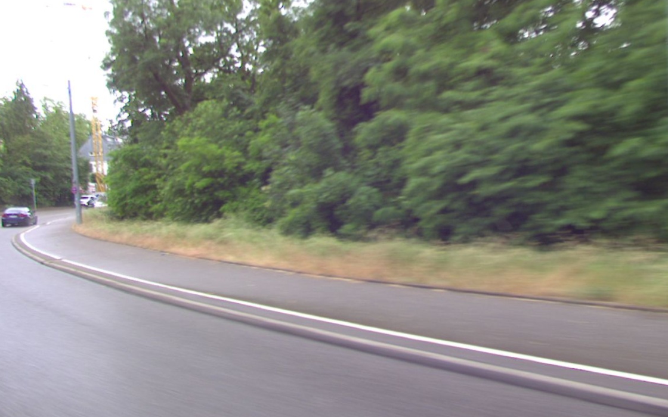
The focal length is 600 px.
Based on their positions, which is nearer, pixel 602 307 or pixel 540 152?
pixel 602 307

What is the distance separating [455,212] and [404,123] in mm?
2847

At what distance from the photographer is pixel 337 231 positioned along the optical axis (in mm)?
17077

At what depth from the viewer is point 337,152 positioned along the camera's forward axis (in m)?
17.3

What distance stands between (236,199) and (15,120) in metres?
68.7

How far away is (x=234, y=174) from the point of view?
27.5 metres

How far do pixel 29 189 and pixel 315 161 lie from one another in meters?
71.6

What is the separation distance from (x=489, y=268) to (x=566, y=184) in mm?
3161

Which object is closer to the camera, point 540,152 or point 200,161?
point 540,152

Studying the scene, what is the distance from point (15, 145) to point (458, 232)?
7886 cm

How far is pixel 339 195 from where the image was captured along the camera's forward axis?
51.8 feet

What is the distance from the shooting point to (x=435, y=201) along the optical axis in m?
12.6

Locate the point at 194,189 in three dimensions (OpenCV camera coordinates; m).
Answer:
(-6.29, -0.86, 27.35)

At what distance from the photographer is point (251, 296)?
1000 cm

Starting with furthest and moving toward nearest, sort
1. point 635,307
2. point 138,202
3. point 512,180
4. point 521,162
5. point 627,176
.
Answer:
1. point 138,202
2. point 512,180
3. point 521,162
4. point 627,176
5. point 635,307

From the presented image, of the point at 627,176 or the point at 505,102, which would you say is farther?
the point at 505,102

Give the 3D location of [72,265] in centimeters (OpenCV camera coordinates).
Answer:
(-768, 163, 1792)

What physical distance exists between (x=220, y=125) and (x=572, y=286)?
2152 cm

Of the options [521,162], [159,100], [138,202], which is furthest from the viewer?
[159,100]

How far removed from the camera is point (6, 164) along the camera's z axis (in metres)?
81.2

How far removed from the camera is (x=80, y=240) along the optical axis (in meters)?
27.9

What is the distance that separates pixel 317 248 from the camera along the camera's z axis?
14.2 meters

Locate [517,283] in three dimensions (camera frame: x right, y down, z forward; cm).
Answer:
(271, 108, 862)
